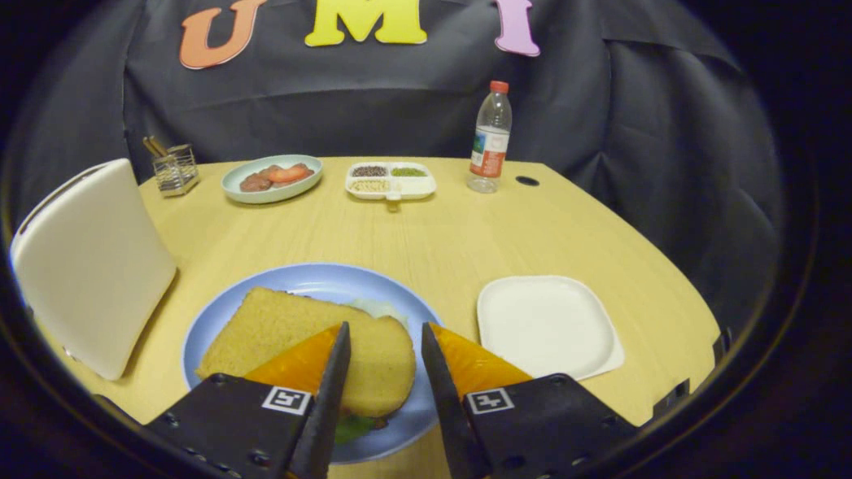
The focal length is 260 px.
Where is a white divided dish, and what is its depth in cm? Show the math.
Location: (391, 180)
Edges: (345, 181), (435, 181)
Apparent size = 435 - 345 = 90 px
True size ~ 16.5 cm
Depth = focal length * true size / apparent size = 260 * 16.5 / 90 = 47.7 cm
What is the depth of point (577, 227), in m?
0.367
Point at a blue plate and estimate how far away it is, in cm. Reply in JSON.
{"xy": [324, 280], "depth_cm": 23.5}
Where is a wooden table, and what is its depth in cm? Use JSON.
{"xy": [437, 241], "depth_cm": 33.1}
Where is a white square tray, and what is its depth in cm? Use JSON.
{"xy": [547, 324], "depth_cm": 19.6}
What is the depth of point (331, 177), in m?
0.524
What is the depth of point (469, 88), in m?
0.689
